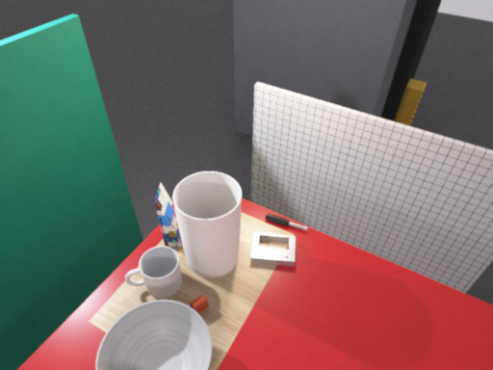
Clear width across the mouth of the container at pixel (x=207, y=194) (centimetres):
12.8
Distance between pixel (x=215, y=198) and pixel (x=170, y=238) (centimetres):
14.7
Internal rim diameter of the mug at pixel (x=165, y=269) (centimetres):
7.6
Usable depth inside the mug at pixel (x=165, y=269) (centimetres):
7.4
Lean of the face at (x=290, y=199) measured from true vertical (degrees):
0
